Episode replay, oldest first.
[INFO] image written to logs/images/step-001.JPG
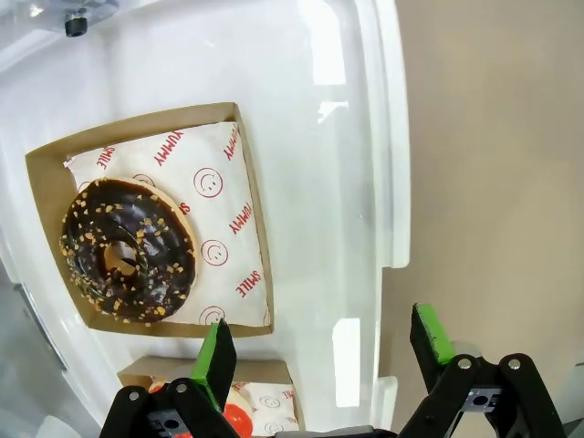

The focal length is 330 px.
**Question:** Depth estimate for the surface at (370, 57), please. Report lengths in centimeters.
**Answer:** 14 cm

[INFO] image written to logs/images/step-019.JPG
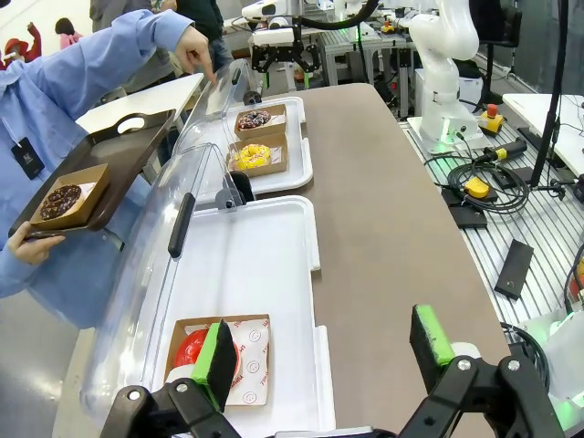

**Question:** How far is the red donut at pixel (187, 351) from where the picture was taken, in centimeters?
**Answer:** 41 cm

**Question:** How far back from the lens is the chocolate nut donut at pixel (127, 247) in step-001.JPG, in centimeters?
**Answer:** 18 cm

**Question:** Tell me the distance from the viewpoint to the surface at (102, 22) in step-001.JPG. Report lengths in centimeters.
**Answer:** 14 cm

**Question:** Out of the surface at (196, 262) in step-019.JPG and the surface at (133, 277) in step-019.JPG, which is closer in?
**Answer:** The surface at (133, 277) in step-019.JPG

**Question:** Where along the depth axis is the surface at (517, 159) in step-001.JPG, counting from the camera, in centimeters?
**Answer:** 18 cm

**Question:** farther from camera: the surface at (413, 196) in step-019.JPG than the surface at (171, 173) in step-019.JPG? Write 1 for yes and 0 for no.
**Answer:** 1

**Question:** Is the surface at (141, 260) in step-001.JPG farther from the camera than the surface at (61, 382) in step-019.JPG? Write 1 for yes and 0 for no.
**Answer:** 0

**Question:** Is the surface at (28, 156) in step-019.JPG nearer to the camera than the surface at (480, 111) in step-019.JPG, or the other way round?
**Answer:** The surface at (28, 156) in step-019.JPG

